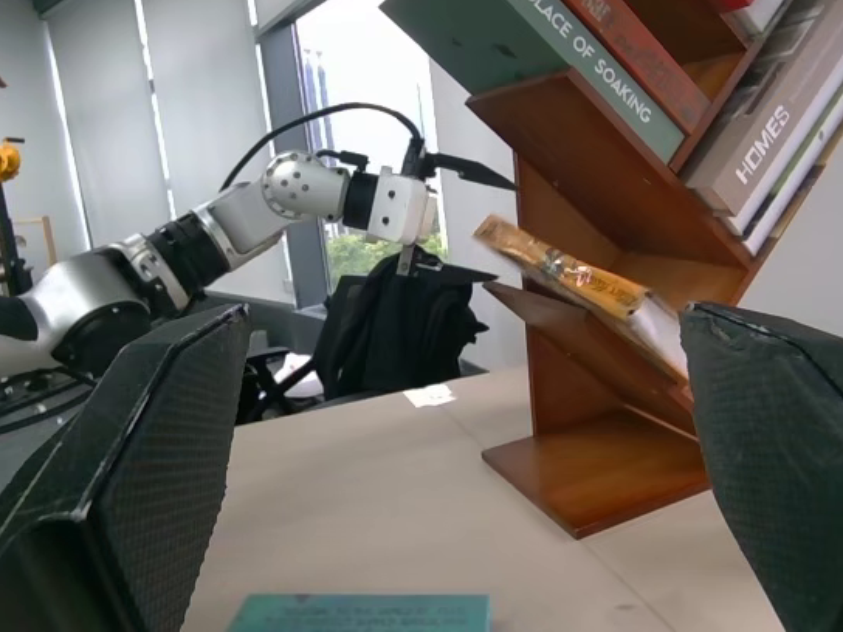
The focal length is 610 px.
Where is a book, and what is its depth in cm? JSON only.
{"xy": [767, 113], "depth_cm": 41.9}
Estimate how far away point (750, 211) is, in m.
0.436
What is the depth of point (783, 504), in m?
0.072
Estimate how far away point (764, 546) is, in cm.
7.7
